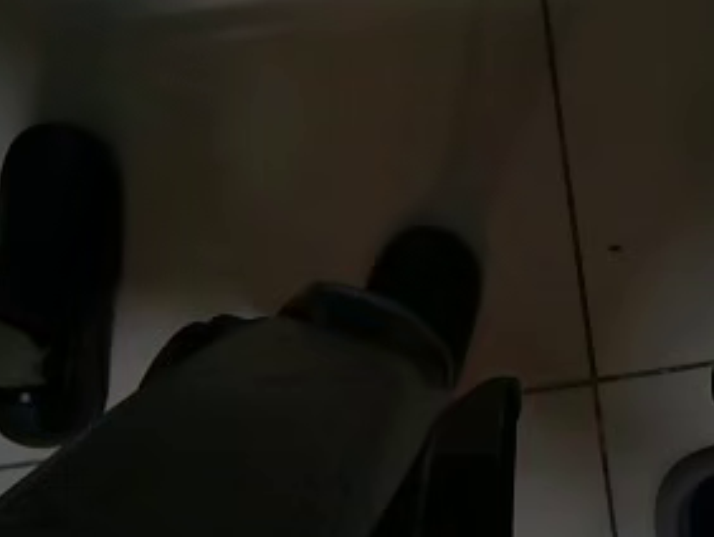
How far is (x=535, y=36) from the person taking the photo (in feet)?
2.04

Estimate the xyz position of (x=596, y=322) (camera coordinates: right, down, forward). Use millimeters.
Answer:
(152, 34, 636)

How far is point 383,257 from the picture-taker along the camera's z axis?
2.131ft

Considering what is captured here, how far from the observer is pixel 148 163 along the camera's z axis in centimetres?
66.9

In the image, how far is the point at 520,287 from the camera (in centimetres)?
64.4

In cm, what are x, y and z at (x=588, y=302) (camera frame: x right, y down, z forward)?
(14.7, 2.1, 63.6)

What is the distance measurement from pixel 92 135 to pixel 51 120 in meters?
0.03

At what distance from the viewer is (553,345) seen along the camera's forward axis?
2.115 ft

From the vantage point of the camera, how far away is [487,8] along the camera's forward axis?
627 mm

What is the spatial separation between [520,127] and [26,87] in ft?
1.01

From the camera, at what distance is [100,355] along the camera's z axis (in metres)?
0.68

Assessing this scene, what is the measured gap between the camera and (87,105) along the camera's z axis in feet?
2.20

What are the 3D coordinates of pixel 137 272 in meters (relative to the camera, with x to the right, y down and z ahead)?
(-0.136, 0.002, 0.678)

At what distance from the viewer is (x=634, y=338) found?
2.077 ft
